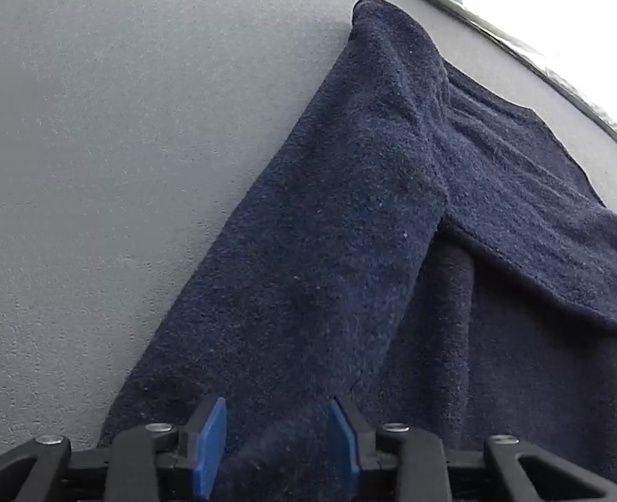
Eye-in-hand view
What's the camera depth reading for the spot at x=151, y=160?

~291 millimetres

400 millimetres: is the spot at x=343, y=229 farther than that from the camera? Write 1 for yes and 0 for no.

0

Is it more than 140 millimetres from the camera to the spot at x=25, y=341? Write 1 for yes and 0 for no.

1

